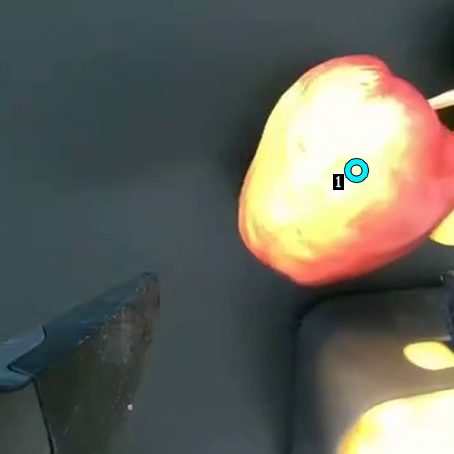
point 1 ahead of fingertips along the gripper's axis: 41 mm
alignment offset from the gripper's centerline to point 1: 18 mm to the right; 25 mm up
